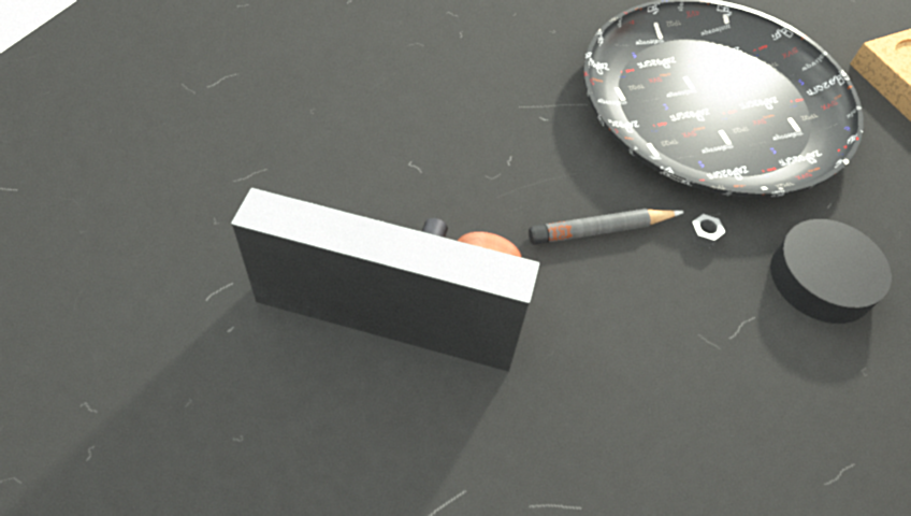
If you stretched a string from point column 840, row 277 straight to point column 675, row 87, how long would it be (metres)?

0.171

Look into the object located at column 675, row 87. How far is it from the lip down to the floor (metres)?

0.016

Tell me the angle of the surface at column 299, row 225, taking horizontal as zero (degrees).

0

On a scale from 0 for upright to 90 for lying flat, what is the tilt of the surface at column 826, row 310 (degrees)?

0

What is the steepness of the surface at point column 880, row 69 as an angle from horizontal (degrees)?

90

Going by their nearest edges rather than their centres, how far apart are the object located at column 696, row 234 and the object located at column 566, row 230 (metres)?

0.009

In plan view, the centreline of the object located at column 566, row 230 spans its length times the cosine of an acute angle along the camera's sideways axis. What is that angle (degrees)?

13

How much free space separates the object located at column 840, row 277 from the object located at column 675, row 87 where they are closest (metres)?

0.021

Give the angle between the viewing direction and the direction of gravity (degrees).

35

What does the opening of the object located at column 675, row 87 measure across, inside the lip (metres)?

0.175

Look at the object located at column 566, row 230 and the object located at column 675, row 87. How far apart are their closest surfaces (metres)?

0.016

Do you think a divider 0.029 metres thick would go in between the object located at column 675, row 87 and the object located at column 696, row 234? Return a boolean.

False

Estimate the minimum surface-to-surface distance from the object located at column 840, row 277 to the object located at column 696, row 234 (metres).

0.031

